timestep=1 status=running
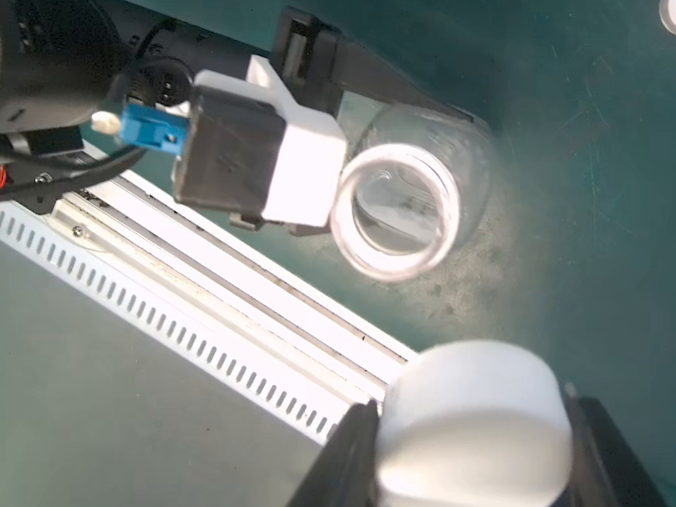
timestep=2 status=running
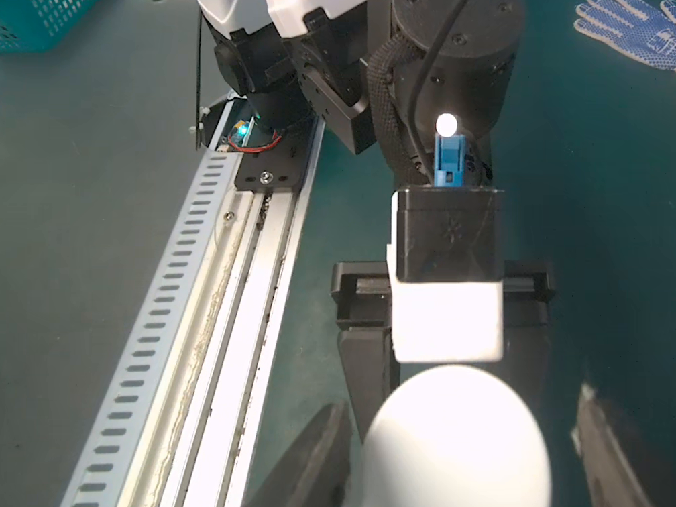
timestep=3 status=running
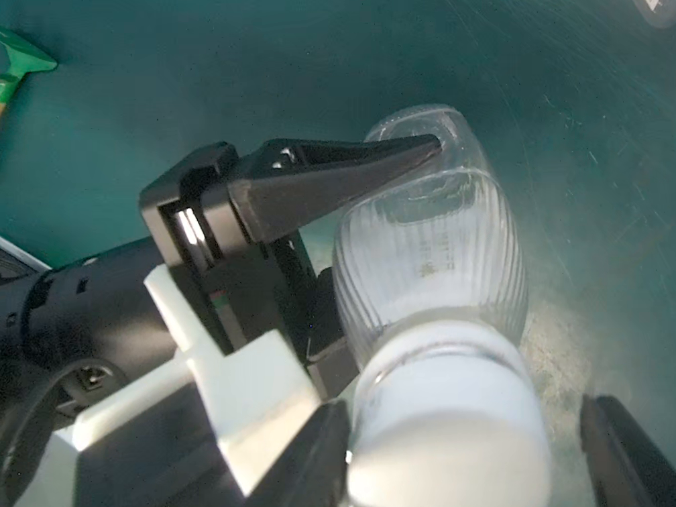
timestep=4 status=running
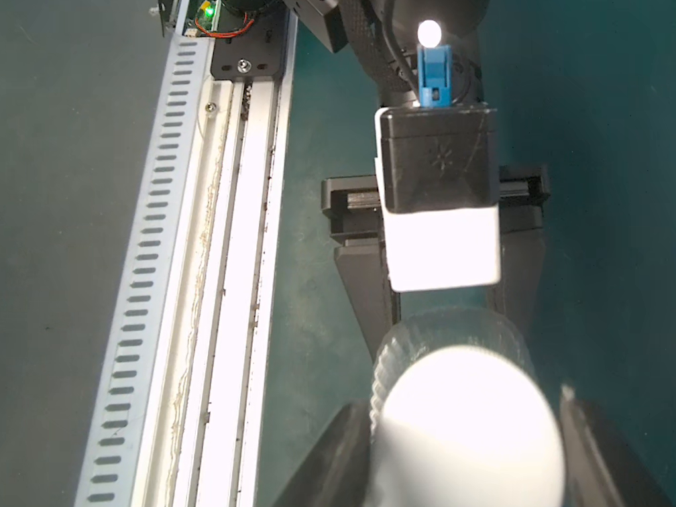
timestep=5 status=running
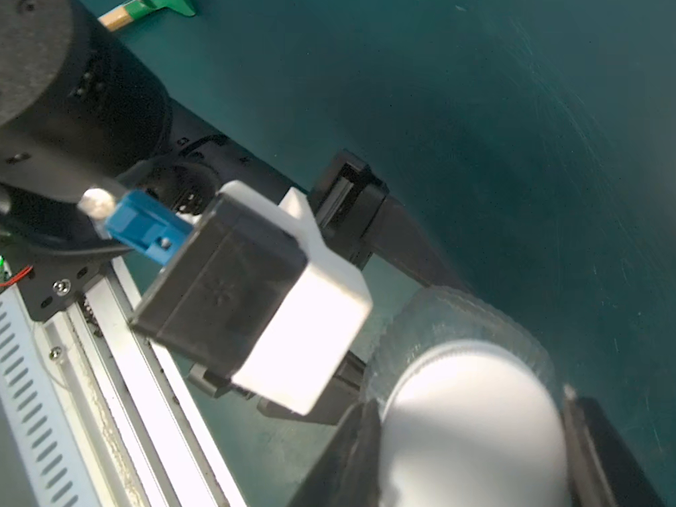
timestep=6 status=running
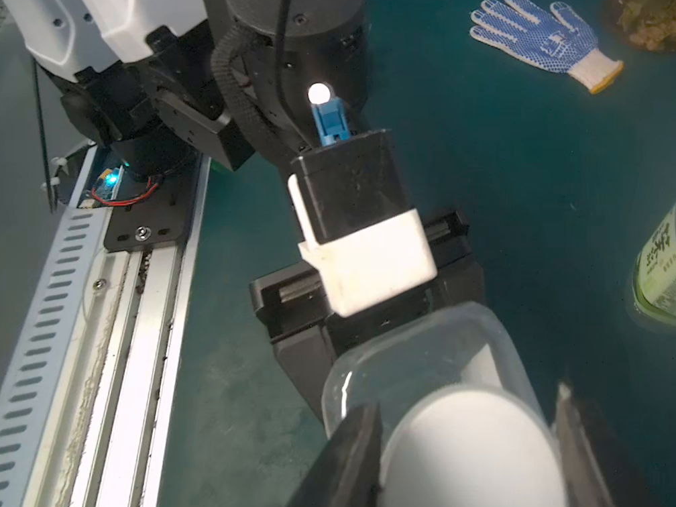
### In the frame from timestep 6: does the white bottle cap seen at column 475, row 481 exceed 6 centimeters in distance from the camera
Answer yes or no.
Yes.

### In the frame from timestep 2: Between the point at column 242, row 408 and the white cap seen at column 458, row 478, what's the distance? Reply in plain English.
They're about 35 centimeters apart.

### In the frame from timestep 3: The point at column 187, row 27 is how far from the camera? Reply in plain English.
Maybe 43 centimeters.

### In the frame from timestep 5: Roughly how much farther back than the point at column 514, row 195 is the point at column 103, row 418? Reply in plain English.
Estimated 10 centimeters.

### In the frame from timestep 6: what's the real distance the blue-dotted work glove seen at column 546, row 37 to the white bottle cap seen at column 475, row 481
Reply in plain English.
I get 63 centimeters.

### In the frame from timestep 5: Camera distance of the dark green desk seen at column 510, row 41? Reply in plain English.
37 centimeters or so.

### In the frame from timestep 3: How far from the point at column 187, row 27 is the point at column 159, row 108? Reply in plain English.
7 centimeters

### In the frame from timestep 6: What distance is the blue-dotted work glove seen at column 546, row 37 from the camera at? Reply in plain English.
Depth: 56 centimeters.

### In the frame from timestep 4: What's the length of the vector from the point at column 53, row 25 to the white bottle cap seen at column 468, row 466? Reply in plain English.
roughly 64 centimeters

